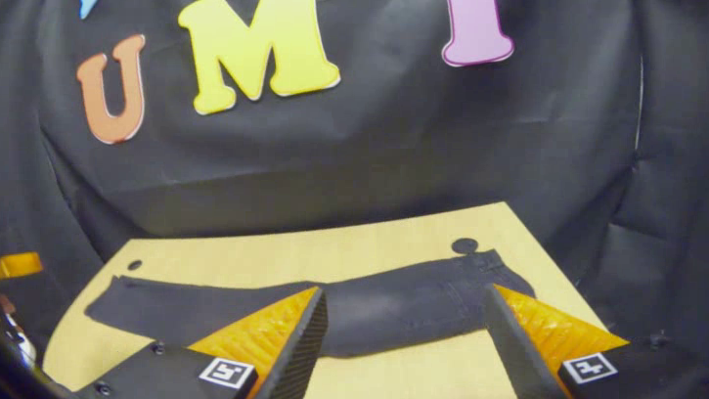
In this image, the depth of the waistband near x=493, y=274 is roughly 45.3 centimeters.
The jeans near x=379, y=313 lies at roughly 44.6 centimeters from the camera.
Looking through the camera, the spot at x=563, y=295 is about 38.2 centimeters away.
The spot at x=617, y=199 has a depth from the camera of 66.0 centimeters.
The depth of the spot at x=318, y=253 is 65.6 centimeters.
